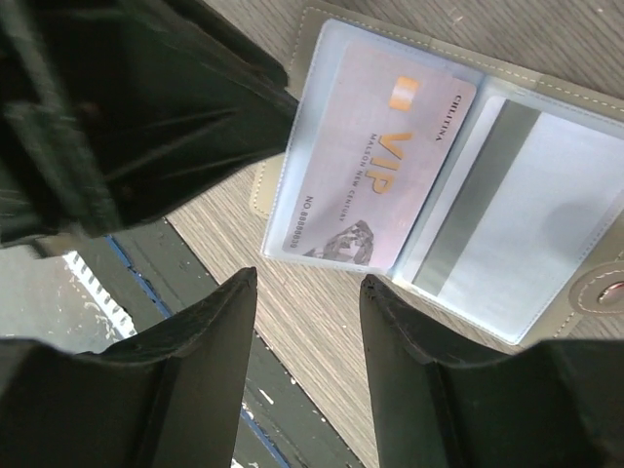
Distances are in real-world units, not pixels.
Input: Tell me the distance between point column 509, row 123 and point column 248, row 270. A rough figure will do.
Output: 11 cm
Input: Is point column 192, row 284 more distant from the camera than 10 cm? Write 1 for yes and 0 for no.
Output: 1
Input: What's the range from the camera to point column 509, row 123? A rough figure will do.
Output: 14 cm
